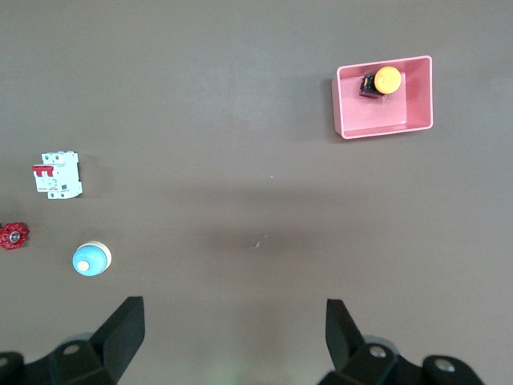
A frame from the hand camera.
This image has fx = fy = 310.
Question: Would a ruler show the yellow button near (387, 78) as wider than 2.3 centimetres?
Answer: yes

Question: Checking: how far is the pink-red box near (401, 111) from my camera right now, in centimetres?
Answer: roughly 54.4 centimetres

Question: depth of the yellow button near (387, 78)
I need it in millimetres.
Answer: roughly 456 millimetres

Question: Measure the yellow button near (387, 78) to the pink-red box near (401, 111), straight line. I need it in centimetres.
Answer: roughly 11.1 centimetres

